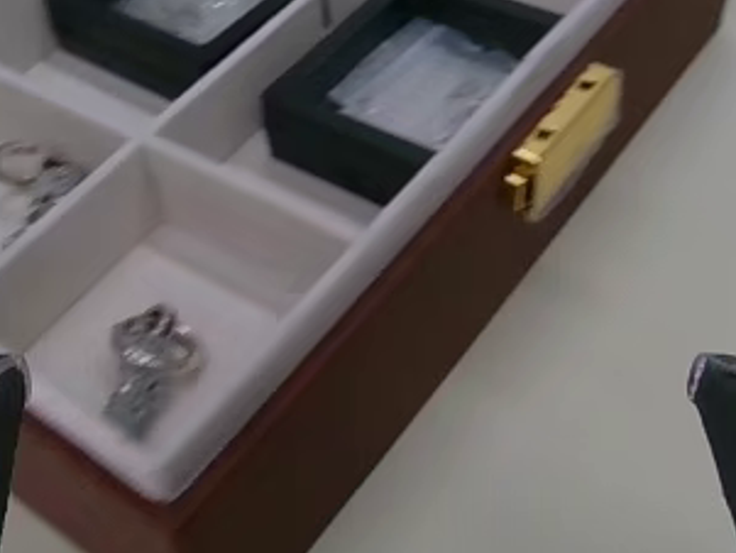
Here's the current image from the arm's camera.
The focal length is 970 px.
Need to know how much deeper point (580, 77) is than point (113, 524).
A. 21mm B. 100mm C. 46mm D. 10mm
C.
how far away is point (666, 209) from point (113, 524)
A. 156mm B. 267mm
A.
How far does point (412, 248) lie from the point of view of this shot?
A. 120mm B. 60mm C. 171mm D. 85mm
C.
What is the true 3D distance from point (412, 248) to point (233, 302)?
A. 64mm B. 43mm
A.
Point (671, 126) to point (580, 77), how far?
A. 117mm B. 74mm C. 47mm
B.
